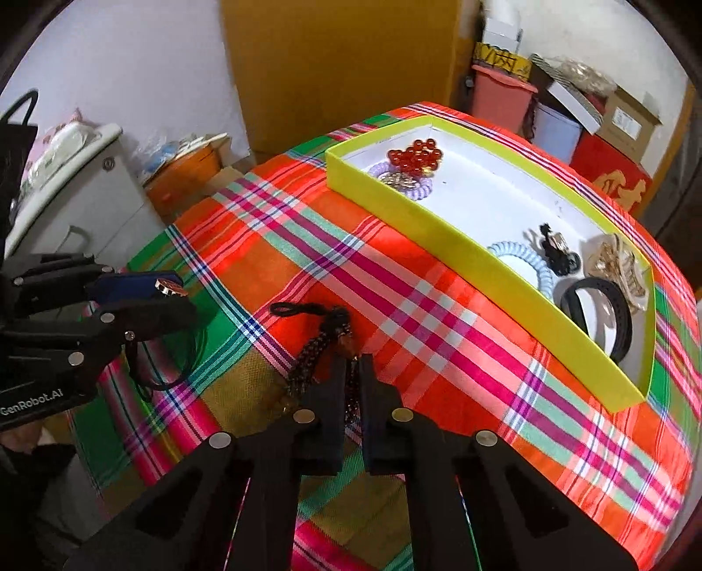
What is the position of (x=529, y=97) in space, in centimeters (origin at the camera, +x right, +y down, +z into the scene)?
(57.2, -62.5, 53.5)

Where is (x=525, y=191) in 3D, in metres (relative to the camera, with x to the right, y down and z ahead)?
(0.170, -0.100, 0.206)

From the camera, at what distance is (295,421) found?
7.3cm

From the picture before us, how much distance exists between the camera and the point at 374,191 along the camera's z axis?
0.167m

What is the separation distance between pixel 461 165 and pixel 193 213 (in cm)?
25.2

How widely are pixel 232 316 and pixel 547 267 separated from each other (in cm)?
21.6

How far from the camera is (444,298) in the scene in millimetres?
149

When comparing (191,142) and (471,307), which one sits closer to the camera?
(471,307)

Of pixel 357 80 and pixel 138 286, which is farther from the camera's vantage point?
pixel 357 80

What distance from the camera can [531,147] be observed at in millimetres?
272

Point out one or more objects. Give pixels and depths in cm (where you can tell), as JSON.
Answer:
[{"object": "yellow tray", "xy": [439, 219], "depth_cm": 14.0}, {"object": "dark bead necklace", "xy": [316, 347]}, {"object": "plaid tablecloth", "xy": [421, 303], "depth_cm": 14.8}]

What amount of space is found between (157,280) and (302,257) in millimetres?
89

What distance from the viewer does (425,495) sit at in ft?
0.151

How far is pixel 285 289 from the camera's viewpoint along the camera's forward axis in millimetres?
154

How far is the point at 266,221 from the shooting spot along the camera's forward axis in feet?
0.610

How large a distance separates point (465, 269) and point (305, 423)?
12.4 cm

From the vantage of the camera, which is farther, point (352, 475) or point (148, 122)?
point (148, 122)

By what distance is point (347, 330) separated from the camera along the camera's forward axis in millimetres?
138
